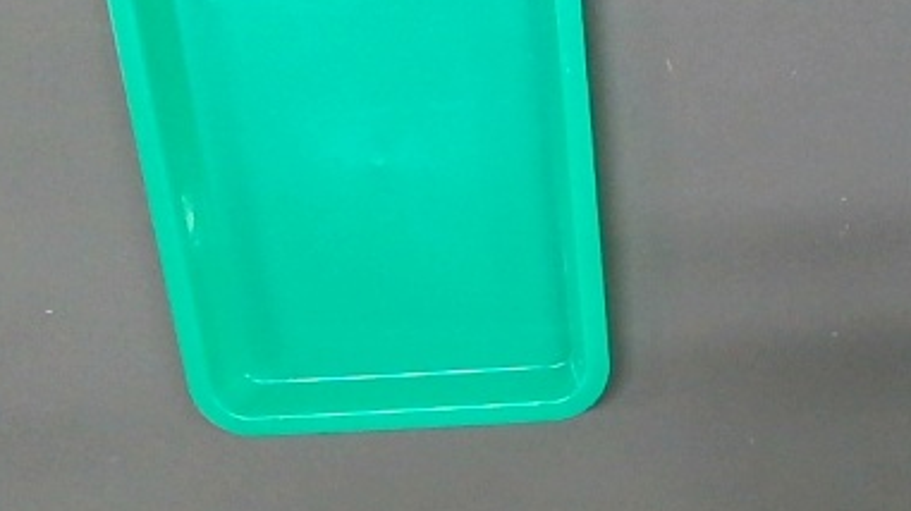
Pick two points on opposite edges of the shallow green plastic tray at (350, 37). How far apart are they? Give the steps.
Actual size ≈ 26.8 cm
Edges: (141, 167), (589, 128)
Apparent size = √((589 - 141)² + (167 - 128)²) = 450 px
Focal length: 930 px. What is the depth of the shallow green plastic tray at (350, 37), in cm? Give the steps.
Depth = focal length · actual size / apparent size = 930 · 26.8 / 450 = 55.4 cm
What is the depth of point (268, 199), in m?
0.57
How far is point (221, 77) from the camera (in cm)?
55.5
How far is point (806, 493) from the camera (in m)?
0.62
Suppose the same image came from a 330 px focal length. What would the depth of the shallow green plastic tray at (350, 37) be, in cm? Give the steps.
Depth = focal length · actual size / apparent size = 330 · 26.8 / 450 = 19.7 cm
